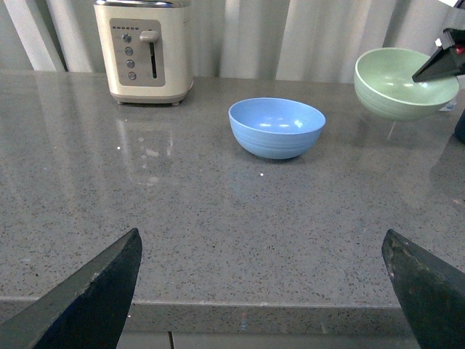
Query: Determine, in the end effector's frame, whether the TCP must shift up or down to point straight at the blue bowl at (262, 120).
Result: Down
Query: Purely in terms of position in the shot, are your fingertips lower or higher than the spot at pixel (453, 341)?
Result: Higher
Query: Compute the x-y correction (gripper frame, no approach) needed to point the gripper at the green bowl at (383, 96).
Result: Right 0.210 metres, then down 0.035 metres
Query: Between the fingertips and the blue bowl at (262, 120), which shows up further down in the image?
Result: The fingertips
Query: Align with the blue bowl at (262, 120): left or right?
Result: Right
